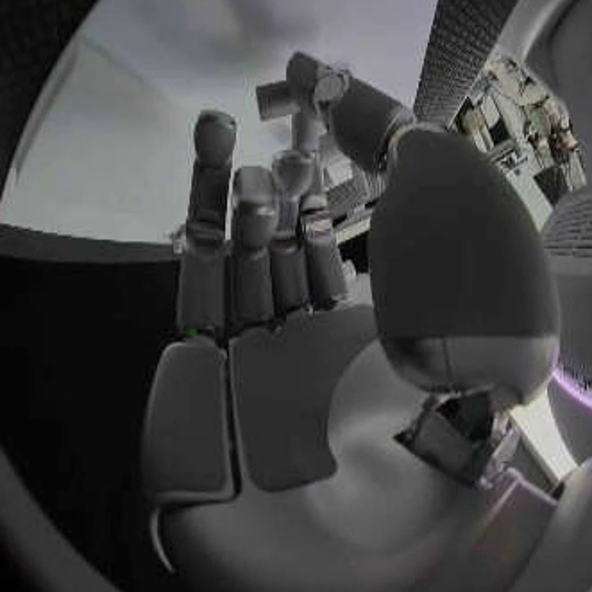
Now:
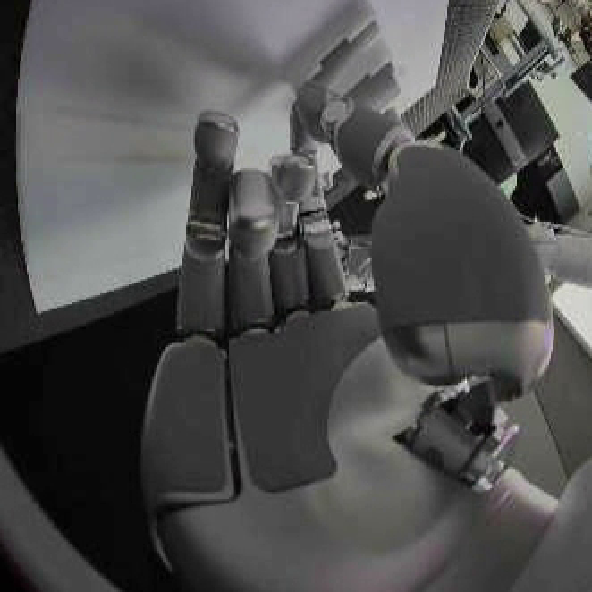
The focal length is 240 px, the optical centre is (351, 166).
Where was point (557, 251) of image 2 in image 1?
hidden
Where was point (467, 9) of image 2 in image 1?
[437, 91]
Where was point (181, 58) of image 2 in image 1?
[197, 47]
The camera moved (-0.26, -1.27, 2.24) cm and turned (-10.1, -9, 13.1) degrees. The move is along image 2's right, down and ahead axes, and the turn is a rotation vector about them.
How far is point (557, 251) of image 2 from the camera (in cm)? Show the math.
Same point in image 1: hidden, so can't triangulate
Depth by eye ≈ 43.2 cm
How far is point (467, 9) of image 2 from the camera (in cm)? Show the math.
Same point in image 1: (437, 91)
Lens distortion: too large to triangulate
Depth by eye ≈ 21.3 cm
